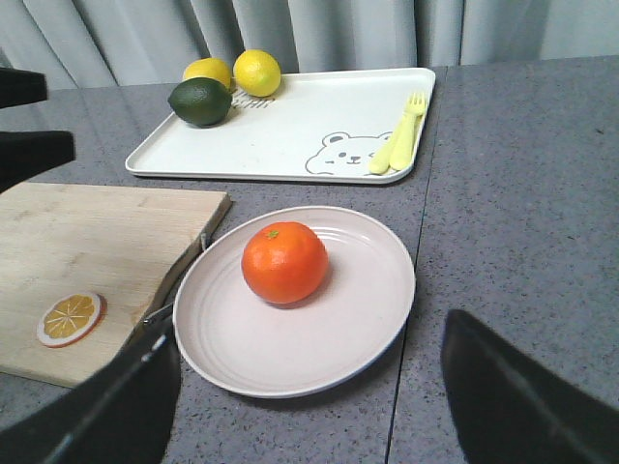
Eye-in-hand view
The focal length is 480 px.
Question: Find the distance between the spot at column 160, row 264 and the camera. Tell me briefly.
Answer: That's 453 mm.

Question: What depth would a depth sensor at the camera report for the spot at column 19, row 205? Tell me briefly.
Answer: Its depth is about 587 mm.

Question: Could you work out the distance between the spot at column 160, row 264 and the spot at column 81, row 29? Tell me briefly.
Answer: Around 587 mm.

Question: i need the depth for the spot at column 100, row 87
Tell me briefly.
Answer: Around 904 mm.

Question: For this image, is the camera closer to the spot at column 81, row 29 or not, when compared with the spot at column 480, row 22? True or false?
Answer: False.

